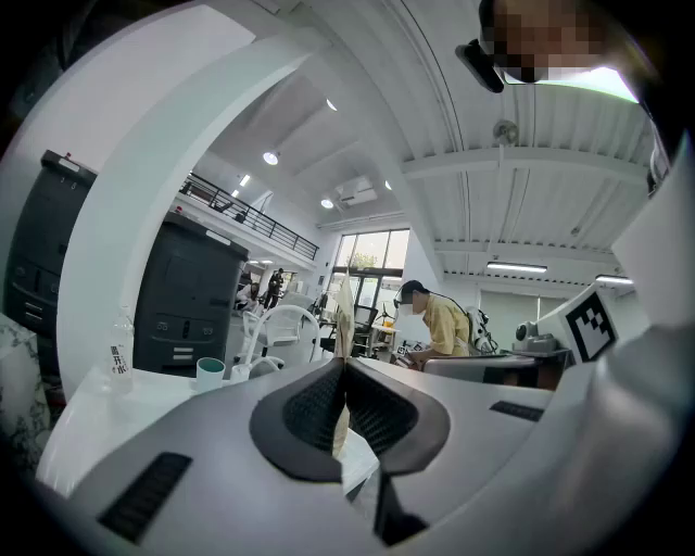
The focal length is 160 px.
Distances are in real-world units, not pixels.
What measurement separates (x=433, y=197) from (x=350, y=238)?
5369 mm

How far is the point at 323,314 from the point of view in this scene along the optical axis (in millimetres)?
6578

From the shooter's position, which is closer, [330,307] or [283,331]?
[283,331]

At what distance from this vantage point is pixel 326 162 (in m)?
4.79

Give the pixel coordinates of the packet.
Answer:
(343, 314)

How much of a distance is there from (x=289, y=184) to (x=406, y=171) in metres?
5.65

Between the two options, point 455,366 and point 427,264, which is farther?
point 427,264

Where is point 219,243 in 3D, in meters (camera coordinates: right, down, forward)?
(-0.569, -0.159, 0.638)

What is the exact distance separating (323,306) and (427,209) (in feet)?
17.16

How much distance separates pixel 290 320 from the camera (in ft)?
5.10

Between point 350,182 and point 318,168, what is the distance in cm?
123.5

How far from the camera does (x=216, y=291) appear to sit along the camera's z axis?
691mm

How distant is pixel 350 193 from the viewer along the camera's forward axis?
219.44 inches

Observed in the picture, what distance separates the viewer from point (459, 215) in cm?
211.9

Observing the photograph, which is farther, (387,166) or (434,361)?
(387,166)

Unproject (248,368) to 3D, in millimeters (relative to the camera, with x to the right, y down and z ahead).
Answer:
(-290, 274, 417)

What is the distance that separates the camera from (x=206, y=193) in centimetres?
398.6

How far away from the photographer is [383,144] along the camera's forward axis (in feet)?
4.02
